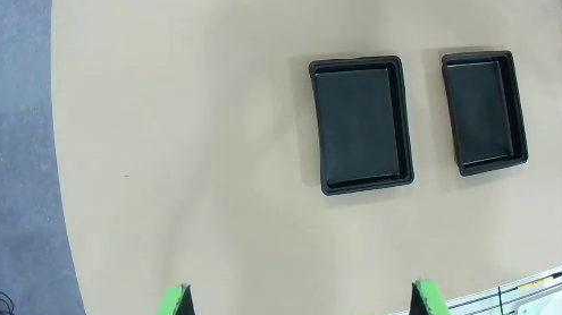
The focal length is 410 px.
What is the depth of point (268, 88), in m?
0.583
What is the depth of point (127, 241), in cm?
56.7
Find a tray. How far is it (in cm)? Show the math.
Pixel: (359, 92)
Edge pixels: (354, 59), (368, 188)
Span in pixels = sqrt((368 - 354)^2 + (188 - 59)^2) = 130 px
Real span: about 18.7 cm
Depth = focal length * real span / span in pixels = 410 * 18.7 / 130 = 59.0 cm
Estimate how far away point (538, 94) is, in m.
0.646
